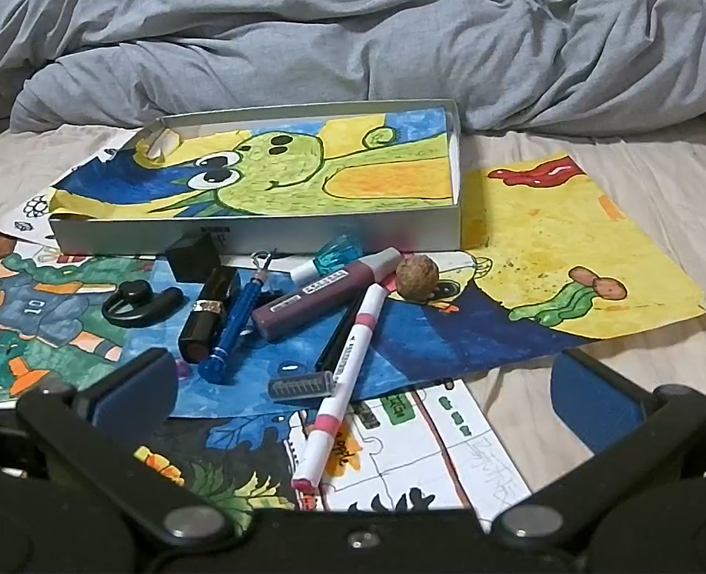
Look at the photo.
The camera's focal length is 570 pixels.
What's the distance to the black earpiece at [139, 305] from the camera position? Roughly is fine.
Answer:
The black earpiece at [139, 305] sits about 390 mm away.
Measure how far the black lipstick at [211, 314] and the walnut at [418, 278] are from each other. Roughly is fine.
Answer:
130 mm
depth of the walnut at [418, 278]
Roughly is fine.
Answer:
I'd say 349 mm.
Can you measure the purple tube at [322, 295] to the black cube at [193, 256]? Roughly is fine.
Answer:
They're about 108 mm apart.
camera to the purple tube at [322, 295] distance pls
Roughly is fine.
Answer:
361 mm, roughly.
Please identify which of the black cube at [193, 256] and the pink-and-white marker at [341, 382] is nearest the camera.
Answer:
the pink-and-white marker
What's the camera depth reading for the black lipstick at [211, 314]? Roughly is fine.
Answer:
The black lipstick at [211, 314] sits about 349 mm away.
